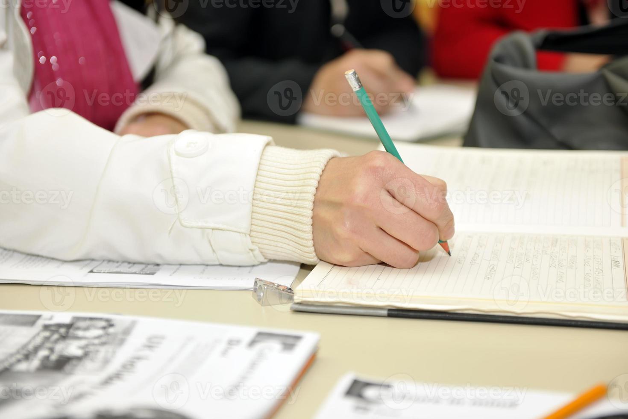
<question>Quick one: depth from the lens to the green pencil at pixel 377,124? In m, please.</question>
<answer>0.723 m.</answer>
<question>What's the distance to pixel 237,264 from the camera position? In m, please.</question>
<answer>0.717 m.</answer>
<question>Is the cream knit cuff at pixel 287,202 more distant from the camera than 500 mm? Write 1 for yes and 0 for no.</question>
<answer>1</answer>
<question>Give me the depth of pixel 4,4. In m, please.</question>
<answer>0.811 m.</answer>
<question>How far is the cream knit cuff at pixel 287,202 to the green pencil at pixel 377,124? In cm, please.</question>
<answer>9.7 cm.</answer>
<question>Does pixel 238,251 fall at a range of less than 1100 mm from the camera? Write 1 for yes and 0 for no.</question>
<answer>1</answer>
